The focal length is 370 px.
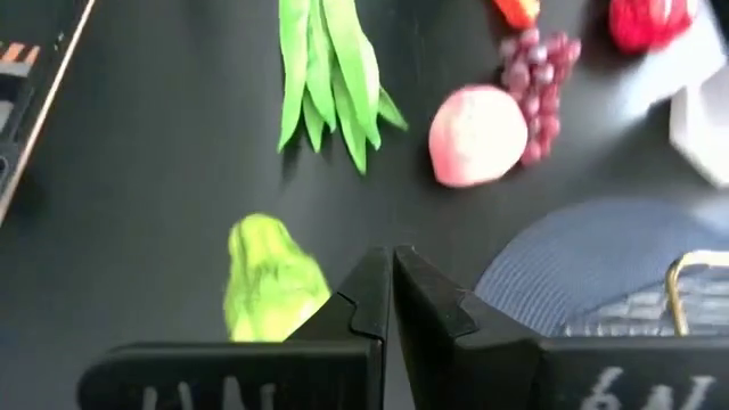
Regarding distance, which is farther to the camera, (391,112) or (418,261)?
(391,112)

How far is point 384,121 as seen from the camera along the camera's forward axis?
1.091 ft

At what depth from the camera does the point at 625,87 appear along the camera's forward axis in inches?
15.55

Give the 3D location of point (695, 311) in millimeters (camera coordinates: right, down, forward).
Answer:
(287, 94, 314)

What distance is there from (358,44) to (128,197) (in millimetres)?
216

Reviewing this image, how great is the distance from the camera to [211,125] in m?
0.307

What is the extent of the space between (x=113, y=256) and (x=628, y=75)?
0.521 m

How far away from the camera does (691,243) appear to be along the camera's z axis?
0.339 m

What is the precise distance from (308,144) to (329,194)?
0.159 ft

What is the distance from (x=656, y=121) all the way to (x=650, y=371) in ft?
1.514

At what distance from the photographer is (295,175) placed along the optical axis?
0.302 meters

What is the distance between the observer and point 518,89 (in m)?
0.333

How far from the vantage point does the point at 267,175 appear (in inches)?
11.76

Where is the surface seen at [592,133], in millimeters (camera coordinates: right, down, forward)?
(230, -68, 365)

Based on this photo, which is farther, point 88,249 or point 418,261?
point 88,249

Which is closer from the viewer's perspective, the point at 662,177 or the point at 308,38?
the point at 308,38

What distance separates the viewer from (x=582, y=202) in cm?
33.6
